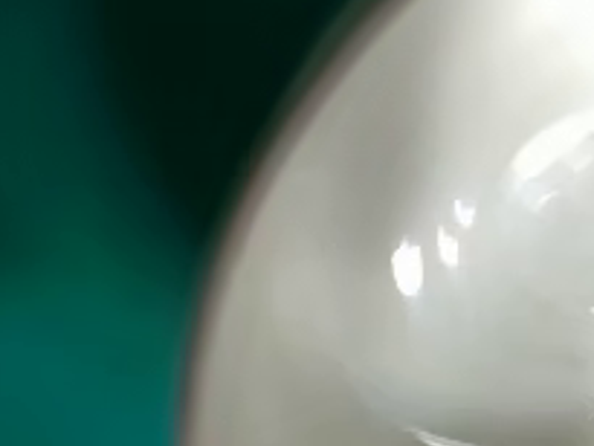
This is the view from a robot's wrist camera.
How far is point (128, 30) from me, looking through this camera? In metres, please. ~0.113 metres
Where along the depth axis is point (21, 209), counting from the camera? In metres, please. ~0.121 metres
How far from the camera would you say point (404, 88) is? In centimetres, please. ~11.7 centimetres
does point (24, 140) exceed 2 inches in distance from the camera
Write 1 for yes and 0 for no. 1
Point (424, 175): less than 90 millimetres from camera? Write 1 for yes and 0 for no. 0
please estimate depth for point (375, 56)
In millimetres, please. ~115 millimetres
